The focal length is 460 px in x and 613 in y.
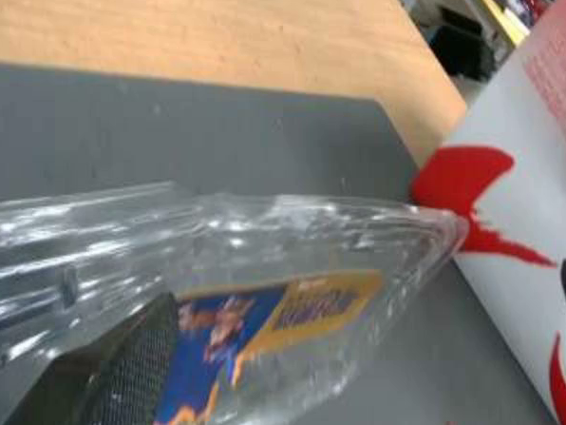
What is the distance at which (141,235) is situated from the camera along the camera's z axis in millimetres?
273

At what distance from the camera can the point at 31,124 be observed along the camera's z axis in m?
0.281

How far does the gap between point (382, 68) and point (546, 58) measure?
0.257 metres

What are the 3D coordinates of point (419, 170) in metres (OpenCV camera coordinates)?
(0.152, -0.034, 0.504)

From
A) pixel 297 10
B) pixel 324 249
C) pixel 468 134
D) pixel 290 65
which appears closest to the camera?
pixel 324 249

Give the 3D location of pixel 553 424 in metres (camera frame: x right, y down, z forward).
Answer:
(0.242, 0.142, 0.383)

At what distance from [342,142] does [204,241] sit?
0.194m

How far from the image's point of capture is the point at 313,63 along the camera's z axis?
1.646 feet

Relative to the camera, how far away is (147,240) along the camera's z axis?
27.4 cm

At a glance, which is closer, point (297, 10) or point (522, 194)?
point (522, 194)

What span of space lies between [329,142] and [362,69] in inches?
6.15

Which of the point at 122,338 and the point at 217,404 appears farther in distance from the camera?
the point at 217,404

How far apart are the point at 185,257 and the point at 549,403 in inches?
13.07

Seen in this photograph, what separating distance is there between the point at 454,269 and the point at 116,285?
310 mm

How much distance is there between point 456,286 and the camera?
41.7 cm

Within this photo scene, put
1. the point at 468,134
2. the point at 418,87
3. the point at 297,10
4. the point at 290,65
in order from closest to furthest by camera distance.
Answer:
the point at 468,134
the point at 290,65
the point at 297,10
the point at 418,87

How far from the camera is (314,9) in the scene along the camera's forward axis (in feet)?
1.892

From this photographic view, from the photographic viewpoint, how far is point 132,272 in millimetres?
260

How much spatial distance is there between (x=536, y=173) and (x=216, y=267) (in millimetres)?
264

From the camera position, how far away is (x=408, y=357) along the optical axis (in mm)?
337

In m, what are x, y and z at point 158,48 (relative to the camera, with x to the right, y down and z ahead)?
(-0.097, -0.096, 0.379)

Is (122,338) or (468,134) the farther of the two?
(468,134)

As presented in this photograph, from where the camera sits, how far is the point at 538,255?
36.5cm
